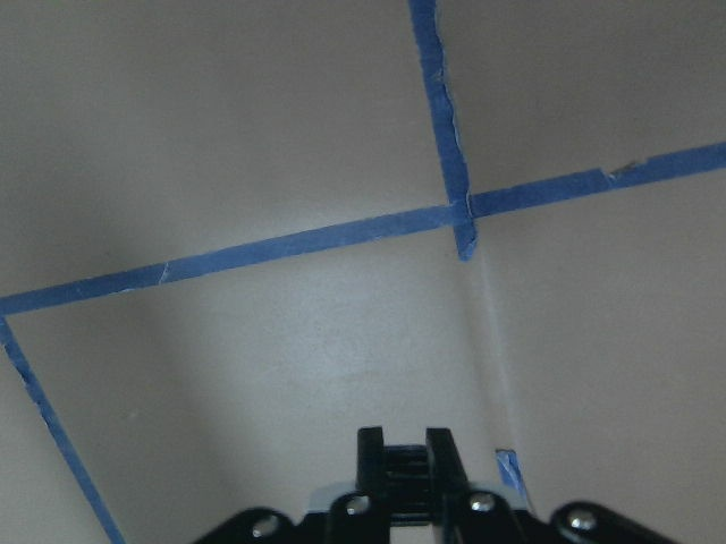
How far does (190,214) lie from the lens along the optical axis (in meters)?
0.234

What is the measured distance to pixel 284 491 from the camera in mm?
288

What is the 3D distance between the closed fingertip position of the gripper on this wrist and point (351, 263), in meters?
0.096

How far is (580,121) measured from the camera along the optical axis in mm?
198

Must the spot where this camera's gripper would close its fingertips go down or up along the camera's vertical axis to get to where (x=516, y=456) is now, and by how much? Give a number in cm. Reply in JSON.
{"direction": "down", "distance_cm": 3.3}

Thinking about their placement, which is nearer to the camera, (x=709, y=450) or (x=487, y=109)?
(x=487, y=109)

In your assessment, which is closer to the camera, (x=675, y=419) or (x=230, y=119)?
(x=230, y=119)

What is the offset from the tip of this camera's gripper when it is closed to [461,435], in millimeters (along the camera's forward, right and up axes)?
(98, 35, -23)

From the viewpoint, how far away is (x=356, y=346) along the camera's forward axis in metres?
0.247

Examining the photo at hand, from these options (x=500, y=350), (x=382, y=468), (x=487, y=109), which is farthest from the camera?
(x=500, y=350)

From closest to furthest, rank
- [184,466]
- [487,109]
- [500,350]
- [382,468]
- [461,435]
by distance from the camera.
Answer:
[382,468] < [487,109] < [500,350] < [461,435] < [184,466]

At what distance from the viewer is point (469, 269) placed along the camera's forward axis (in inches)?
8.88

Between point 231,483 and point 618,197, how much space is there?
24.1 cm

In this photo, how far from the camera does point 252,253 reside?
237 mm

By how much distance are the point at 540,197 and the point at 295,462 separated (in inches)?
7.18

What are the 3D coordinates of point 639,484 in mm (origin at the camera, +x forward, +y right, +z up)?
(255, 133, -103)

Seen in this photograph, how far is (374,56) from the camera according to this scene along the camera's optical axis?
0.653 feet

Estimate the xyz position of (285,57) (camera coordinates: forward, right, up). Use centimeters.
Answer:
(20.4, -3.1, 8.3)

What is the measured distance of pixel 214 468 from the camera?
0.948 feet

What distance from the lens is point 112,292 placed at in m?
0.255

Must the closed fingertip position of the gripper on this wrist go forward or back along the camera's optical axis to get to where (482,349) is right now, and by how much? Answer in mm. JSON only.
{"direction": "forward", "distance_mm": 79}

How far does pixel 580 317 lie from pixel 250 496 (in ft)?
0.656

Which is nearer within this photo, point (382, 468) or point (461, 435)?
point (382, 468)

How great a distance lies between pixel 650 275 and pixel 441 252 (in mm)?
85

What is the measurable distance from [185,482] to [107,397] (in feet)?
0.213

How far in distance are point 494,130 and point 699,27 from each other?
7.6cm

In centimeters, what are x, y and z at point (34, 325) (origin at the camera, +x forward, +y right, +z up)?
(26.9, -16.9, -2.8)
